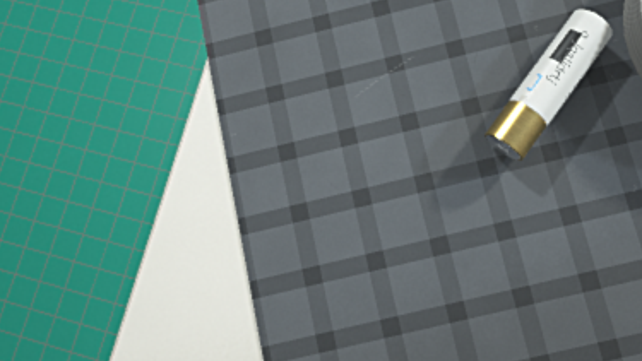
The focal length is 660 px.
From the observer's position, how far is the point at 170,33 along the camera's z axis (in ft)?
3.889

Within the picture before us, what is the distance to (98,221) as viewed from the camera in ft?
3.766

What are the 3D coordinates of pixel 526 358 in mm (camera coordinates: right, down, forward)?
(81, 70, 257)

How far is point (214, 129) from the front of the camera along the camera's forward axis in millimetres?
295

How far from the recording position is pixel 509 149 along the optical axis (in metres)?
0.259

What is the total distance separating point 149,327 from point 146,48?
97.9 centimetres

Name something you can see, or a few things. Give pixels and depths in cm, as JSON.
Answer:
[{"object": "battery", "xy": [548, 84], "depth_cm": 25.5}]

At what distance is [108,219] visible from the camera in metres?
1.145

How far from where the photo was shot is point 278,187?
285 millimetres

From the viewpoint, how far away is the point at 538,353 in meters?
0.256

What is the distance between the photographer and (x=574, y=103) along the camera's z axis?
0.270 m

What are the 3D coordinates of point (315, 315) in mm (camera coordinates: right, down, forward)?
(-2, 55, 273)
